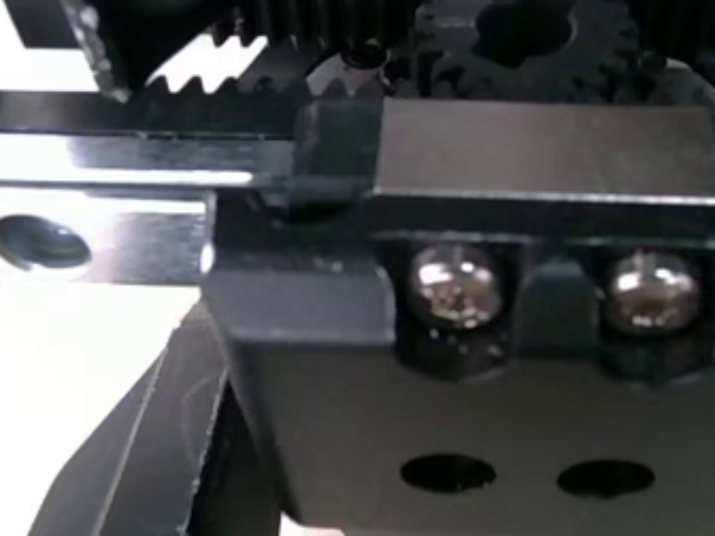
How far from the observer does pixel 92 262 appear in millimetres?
63

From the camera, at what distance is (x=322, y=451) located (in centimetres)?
6.0

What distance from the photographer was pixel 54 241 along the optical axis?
0.213 ft

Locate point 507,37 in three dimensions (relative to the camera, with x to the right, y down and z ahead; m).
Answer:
(0.012, -0.019, 0.067)

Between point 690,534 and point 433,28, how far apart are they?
0.046 metres

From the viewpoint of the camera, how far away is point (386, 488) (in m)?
0.063

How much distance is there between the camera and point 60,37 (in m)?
0.064

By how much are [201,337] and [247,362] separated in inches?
0.93

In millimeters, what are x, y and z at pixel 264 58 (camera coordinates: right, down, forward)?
(-8, -19, 74)

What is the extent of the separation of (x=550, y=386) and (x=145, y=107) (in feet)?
0.113

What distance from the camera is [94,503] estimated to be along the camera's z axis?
0.065 m

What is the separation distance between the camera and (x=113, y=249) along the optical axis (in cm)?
6.2

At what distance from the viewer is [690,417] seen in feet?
0.181

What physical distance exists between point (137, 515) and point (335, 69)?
0.129 feet

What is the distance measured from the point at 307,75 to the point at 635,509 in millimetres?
45

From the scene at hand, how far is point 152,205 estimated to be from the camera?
0.192 ft

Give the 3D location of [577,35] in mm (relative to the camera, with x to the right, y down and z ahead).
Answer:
(16, -17, 60)
